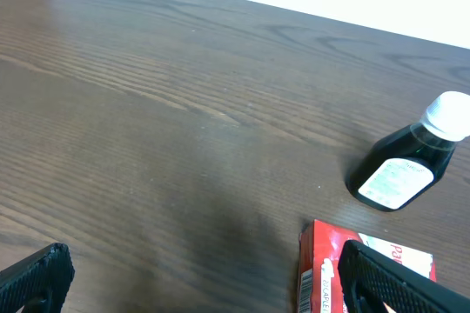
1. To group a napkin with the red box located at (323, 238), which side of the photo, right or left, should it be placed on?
right
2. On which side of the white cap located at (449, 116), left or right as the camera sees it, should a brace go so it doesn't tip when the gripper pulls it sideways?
left
